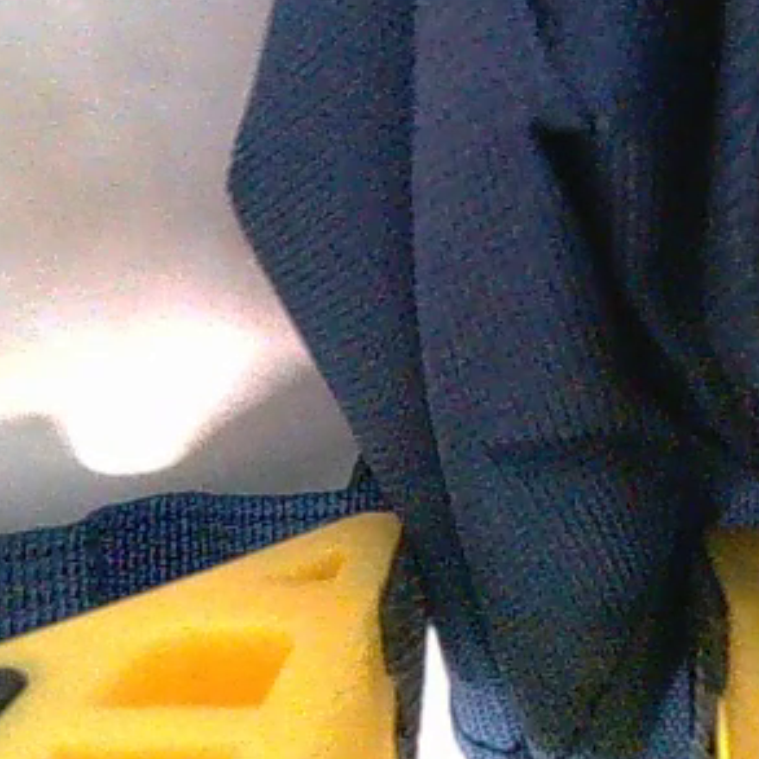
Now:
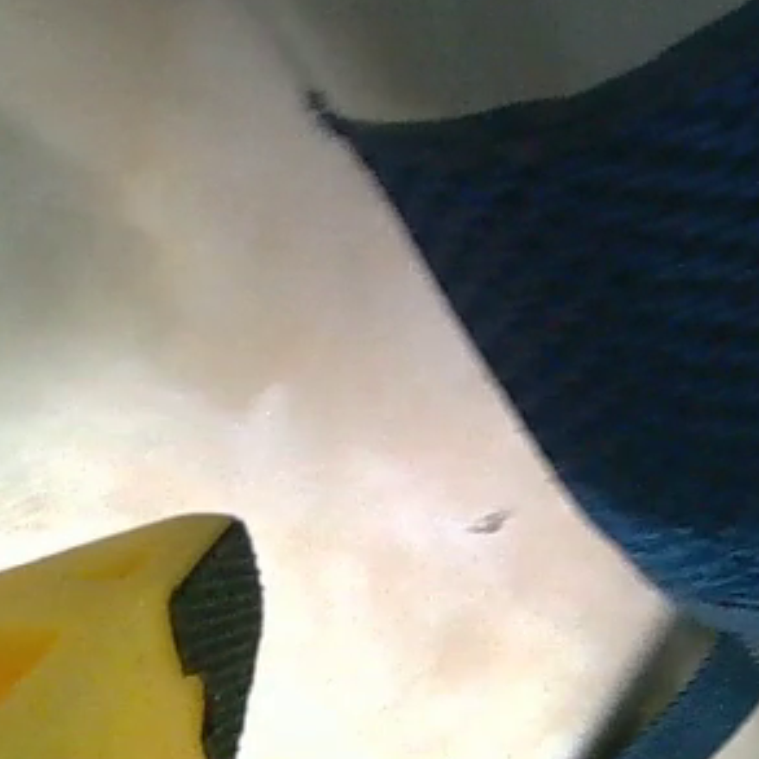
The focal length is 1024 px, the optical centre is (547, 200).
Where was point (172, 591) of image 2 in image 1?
on the gripper
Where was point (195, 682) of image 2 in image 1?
on the gripper
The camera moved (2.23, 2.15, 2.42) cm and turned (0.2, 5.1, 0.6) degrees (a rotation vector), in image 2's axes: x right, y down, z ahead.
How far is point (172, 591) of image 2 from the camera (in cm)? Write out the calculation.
Match in image 1: it moves with the camera, so can't triangulate
Depth: about 7.6 cm
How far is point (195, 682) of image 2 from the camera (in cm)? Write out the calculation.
Match in image 1: it moves with the camera, so can't triangulate
Depth: about 8.0 cm
